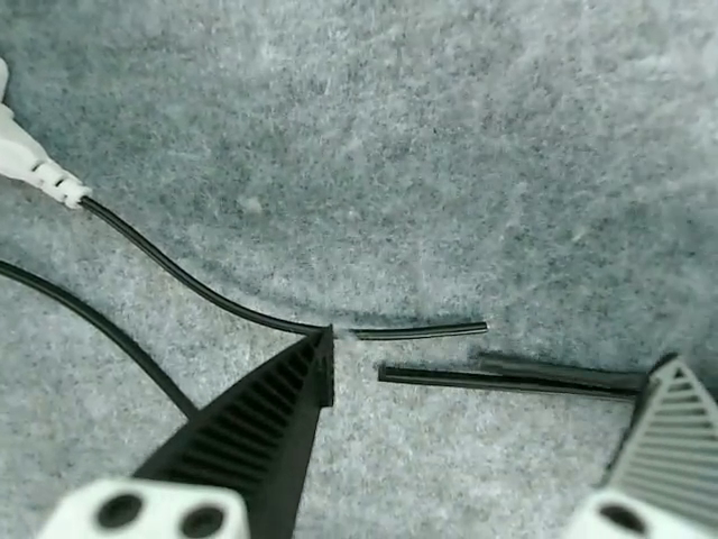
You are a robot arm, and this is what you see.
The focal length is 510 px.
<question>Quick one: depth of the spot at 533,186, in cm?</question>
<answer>14.5 cm.</answer>
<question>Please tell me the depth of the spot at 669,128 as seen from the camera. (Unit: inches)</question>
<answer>5.4 in.</answer>
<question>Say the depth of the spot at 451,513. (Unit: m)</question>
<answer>0.177 m.</answer>
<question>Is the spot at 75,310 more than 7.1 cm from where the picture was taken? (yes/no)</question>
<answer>Yes.</answer>
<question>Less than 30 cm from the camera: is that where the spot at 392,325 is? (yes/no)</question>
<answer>Yes.</answer>
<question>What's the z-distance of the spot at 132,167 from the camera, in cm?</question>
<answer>15.3 cm.</answer>
